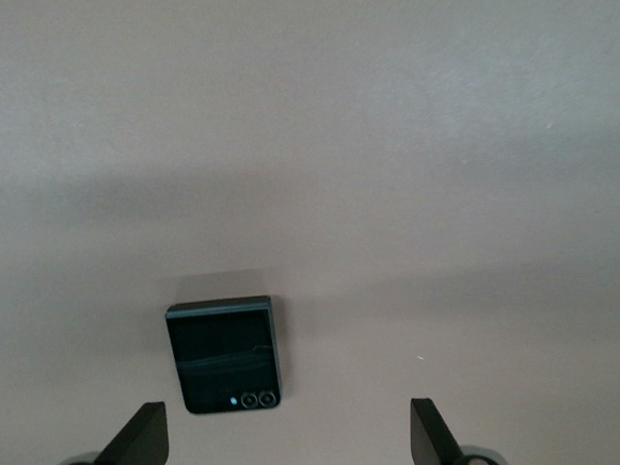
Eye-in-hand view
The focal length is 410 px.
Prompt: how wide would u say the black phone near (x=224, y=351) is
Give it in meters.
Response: Roughly 0.070m

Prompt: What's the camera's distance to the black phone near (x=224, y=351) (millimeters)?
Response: Roughly 284mm

